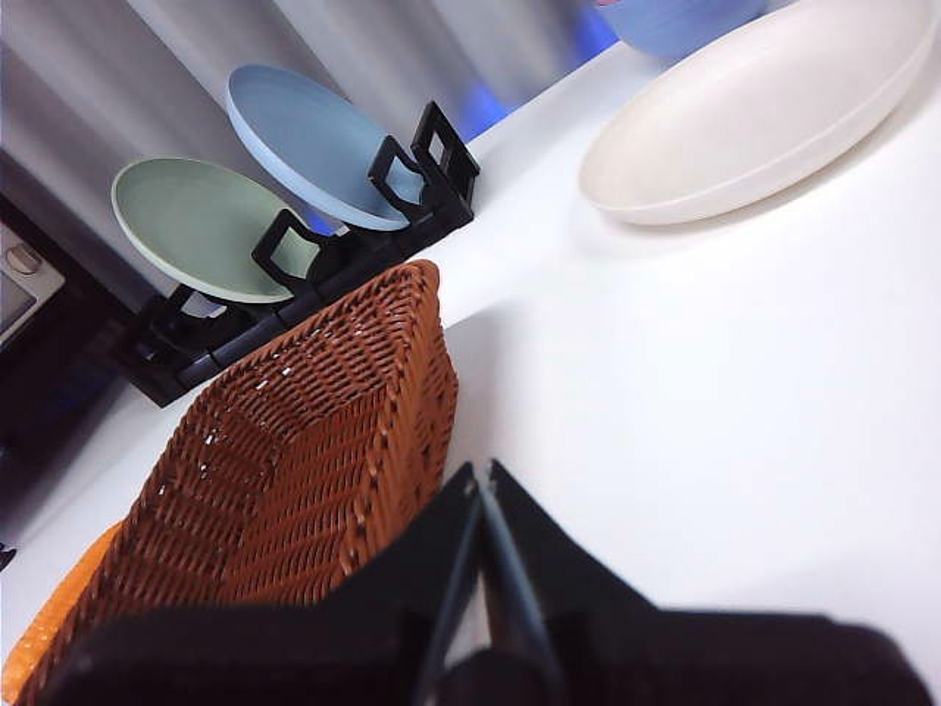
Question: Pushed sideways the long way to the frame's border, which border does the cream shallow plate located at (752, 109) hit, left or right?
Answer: left

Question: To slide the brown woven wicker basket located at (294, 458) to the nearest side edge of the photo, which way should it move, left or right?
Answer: left

